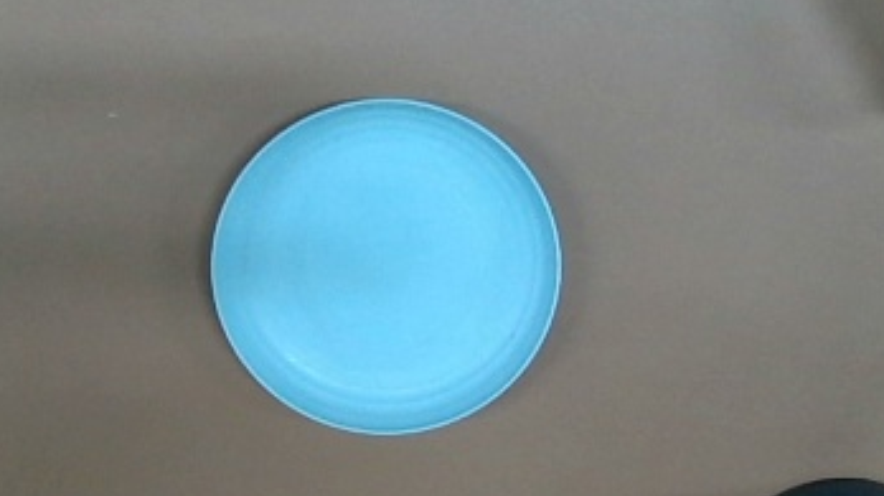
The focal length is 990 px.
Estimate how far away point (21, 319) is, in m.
0.586
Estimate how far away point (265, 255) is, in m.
0.574
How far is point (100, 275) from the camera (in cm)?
58.2
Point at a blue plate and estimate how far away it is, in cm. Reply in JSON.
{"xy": [384, 240], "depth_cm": 57.6}
